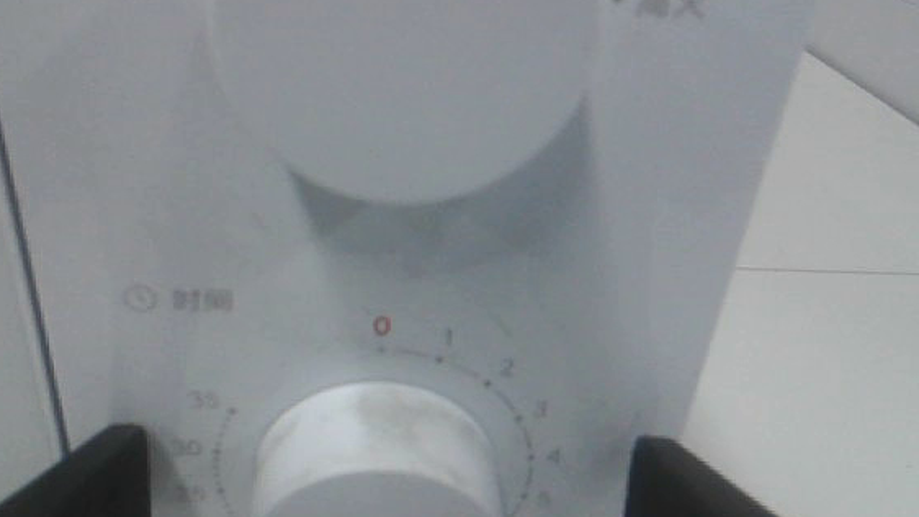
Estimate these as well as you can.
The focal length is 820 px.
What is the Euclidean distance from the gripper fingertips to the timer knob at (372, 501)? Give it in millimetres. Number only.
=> 17
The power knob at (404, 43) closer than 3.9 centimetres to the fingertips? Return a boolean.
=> False
